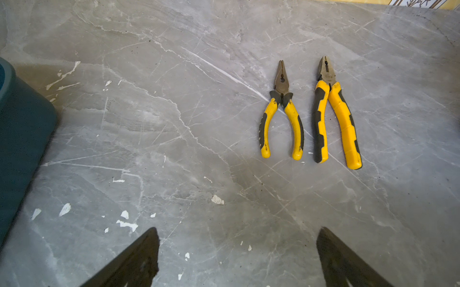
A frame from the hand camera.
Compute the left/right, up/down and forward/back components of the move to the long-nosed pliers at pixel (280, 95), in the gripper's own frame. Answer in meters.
Right 0.065 meters, up 0.042 meters, forward 0.182 meters
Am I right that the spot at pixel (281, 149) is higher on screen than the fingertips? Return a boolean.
True
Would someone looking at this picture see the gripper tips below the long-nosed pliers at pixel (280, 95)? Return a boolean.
True
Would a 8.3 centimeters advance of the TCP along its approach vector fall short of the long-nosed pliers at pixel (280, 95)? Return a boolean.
True
